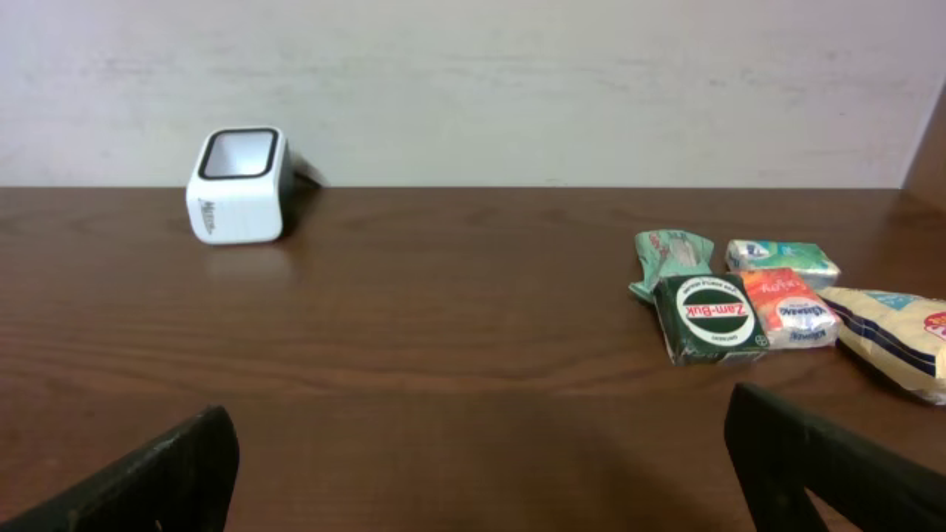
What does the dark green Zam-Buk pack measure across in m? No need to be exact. 0.06 m
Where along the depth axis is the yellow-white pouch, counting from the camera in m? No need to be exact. 0.31 m
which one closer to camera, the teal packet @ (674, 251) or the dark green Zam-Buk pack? The dark green Zam-Buk pack
